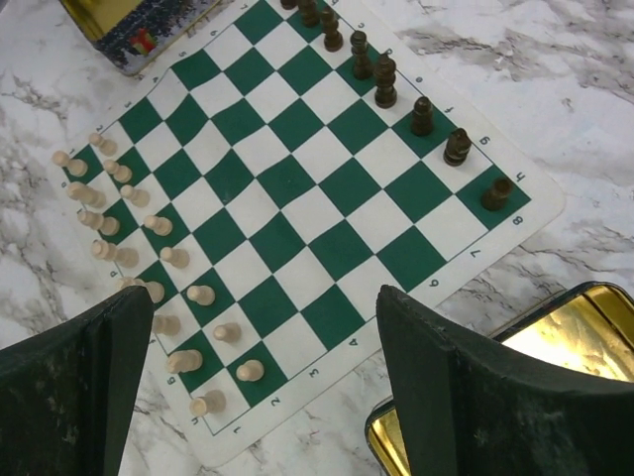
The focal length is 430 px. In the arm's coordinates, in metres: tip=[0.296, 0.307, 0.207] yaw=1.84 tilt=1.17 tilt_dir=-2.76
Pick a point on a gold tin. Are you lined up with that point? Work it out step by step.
Gold tin: pixel (585, 331)
Going straight down, the gripper lands at: (336, 331)
Error right in the picture ~ 0.163 m
Error up in the picture ~ -0.006 m
Picture right, in the arm's axes = (cos(yaw), sin(yaw)) = (cos(1.84), sin(1.84)) = (-0.266, 0.964)
Picture up, in the arm's axes = (-sin(yaw), cos(yaw)) = (-0.964, -0.266)
Move = error right * picture right + error up * picture up = 0.163 * (-0.266, 0.964) + (-0.006) * (-0.964, -0.266) = (-0.038, 0.159) m
Goal = tip + move = (0.296, 0.307) + (-0.038, 0.159) = (0.258, 0.466) m
Length of the move = sqrt((-0.038)**2 + 0.159**2) = 0.163 m
Lined up (within 0.02 m)? 0.163 >= 0.02, so no
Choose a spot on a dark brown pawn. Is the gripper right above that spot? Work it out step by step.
Dark brown pawn: pixel (495, 197)
Going straight down, the gripper lands at: (336, 331)
Error right in the picture ~ 0.117 m
Error up in the picture ~ 0.084 m
Picture right, in the arm's axes = (cos(yaw), sin(yaw)) = (cos(1.84), sin(1.84)) = (-0.266, 0.964)
Picture up, in the arm's axes = (-sin(yaw), cos(yaw)) = (-0.964, -0.266)
Move = error right * picture right + error up * picture up = 0.117 * (-0.266, 0.964) + 0.084 * (-0.964, -0.266) = (-0.112, 0.090) m
Goal = tip + move = (0.296, 0.307) + (-0.112, 0.090) = (0.184, 0.397) m
Length of the move = sqrt((-0.112)**2 + 0.090**2) = 0.144 m
Lined up (within 0.02 m)? 0.144 >= 0.02, so no
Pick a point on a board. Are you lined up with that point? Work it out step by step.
Board: pixel (320, 208)
Going straight down, the gripper lands at: (336, 331)
Error right in the picture ~ -0.007 m
Error up in the picture ~ 0.097 m
Picture right, in the arm's axes = (cos(yaw), sin(yaw)) = (cos(1.84), sin(1.84)) = (-0.266, 0.964)
Picture up, in the arm's axes = (-sin(yaw), cos(yaw)) = (-0.964, -0.266)
Move = error right * picture right + error up * picture up = -0.007 * (-0.266, 0.964) + 0.097 * (-0.964, -0.266) = (-0.092, -0.033) m
Goal = tip + move = (0.296, 0.307) + (-0.092, -0.033) = (0.204, 0.274) m
Length of the move = sqrt((-0.092)**2 + (-0.033)**2) = 0.098 m
Lined up (within 0.02 m)? 0.098 >= 0.02, so no
